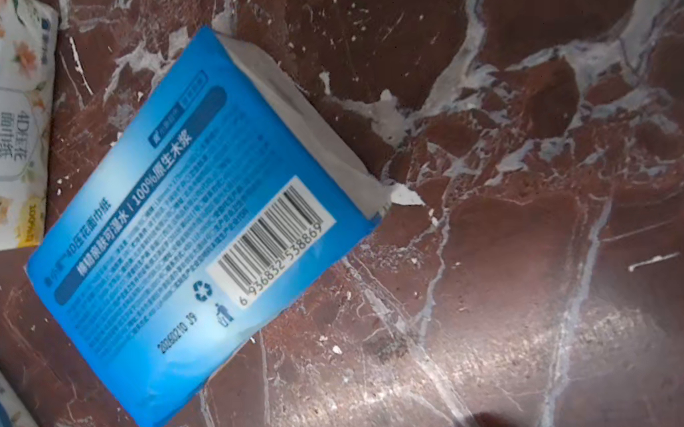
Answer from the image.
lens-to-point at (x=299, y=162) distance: 0.152 m
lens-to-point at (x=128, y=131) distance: 0.163 m
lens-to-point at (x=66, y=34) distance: 0.249 m
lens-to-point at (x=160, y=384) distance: 0.175 m
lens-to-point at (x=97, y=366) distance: 0.180 m
